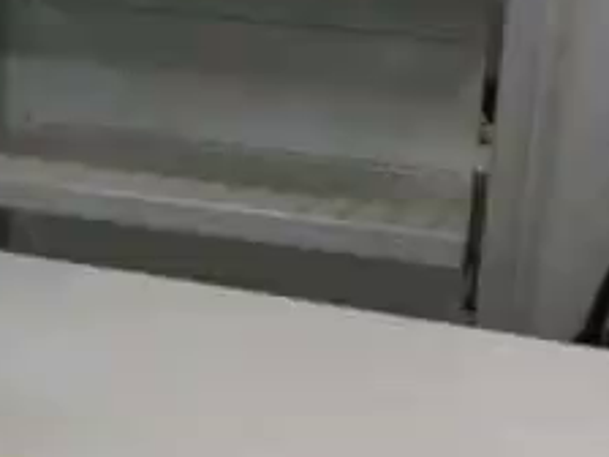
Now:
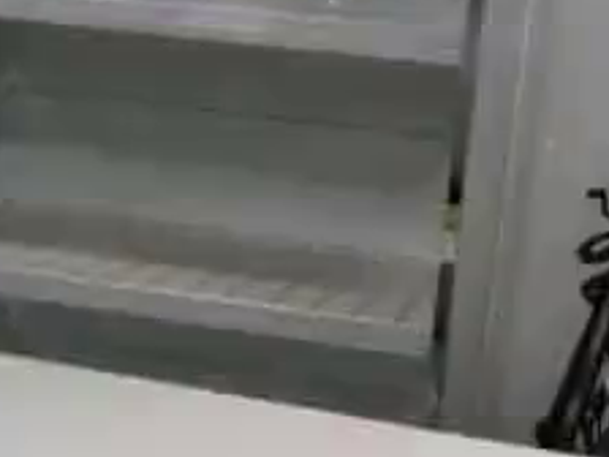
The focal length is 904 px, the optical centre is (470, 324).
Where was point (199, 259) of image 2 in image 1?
[223, 172]
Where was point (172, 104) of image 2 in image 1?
[190, 11]
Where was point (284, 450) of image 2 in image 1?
[317, 352]
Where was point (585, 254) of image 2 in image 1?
out of view
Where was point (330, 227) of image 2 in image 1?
[356, 138]
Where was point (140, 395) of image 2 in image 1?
[166, 298]
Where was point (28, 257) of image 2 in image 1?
[49, 170]
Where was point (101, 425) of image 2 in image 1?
[127, 328]
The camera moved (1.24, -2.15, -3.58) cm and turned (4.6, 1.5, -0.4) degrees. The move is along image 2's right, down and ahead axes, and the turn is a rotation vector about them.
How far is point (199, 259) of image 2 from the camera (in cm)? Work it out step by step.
Same point in image 1: (223, 172)
Lens distortion: small
Without the rotation = (223, 172) rotated by (-4.6, -1.5, 0.4) degrees = (201, 243)
Shift in y = 243 - 259 = -16 px
Pixels from centre = 243 - 324 = -81 px
Depth = (focal length × move down - pixels from centre × move ahead) / shift = (904 × (-2.15) - (-81) × (-3.58)) / (-16) = (-1943.6 - 289.98) / (-16) = -2233.58 / (-16) = 139.6 cm
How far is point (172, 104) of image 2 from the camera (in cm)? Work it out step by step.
Same point in image 1: (190, 11)
Lens distortion: small
Without the rotation = (190, 11) rotated by (-4.6, -1.5, 0.4) degrees = (173, 86)
Shift in y = 86 - 104 = -18 px
Pixels from centre = 86 - 324 = -238 px
Depth = (focal length × move down - pixels from centre × move ahead) / shift = (904 × (-2.15) - (-238) × (-3.58)) / (-18) = (-1943.6 - 852.04) / (-18) = -2795.64 / (-18) = 155.3 cm
